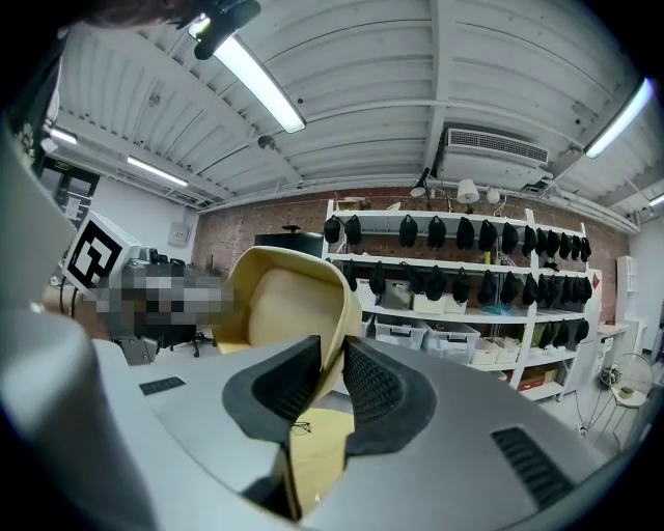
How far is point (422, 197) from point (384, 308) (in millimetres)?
1548

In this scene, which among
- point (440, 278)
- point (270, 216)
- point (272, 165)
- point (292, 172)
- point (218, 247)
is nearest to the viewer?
point (440, 278)

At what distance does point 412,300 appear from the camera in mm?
1175

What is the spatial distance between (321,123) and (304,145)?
45.1cm

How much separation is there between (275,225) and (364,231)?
62.10 inches

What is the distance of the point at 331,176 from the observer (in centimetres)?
251.6

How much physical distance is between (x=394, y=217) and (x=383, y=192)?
88.1 centimetres

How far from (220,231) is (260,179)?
168.5 cm

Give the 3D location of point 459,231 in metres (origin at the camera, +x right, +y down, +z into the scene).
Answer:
(1.007, -0.230, 1.042)

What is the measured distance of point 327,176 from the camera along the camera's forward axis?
253.0 centimetres

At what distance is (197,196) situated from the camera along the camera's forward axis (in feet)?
10.66

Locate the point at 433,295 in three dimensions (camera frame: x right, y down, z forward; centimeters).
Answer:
(74.8, 25.5, 103.8)

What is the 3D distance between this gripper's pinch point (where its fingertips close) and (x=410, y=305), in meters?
1.29

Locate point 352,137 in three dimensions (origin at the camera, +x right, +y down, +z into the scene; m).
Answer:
(0.240, -1.492, 1.608)

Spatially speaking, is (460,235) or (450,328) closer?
(460,235)

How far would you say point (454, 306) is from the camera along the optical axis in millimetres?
1055

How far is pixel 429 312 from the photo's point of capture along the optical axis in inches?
42.54

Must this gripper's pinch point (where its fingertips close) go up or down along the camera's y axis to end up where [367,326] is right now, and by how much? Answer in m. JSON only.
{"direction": "down", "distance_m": 0.491}

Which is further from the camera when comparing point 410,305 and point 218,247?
point 218,247

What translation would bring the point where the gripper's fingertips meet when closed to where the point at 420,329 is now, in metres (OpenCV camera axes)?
(0.704, 0.489, 0.982)

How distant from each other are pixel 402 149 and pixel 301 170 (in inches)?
63.07

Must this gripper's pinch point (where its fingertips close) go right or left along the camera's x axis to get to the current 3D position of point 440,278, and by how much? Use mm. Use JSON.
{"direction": "right", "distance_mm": 802}

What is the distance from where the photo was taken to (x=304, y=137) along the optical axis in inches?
66.04

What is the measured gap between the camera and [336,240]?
1473 mm

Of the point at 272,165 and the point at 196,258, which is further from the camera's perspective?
the point at 196,258

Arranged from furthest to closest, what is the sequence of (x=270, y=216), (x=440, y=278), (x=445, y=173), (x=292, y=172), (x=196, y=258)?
(x=196, y=258) → (x=270, y=216) → (x=292, y=172) → (x=445, y=173) → (x=440, y=278)

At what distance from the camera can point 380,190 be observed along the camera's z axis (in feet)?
6.68
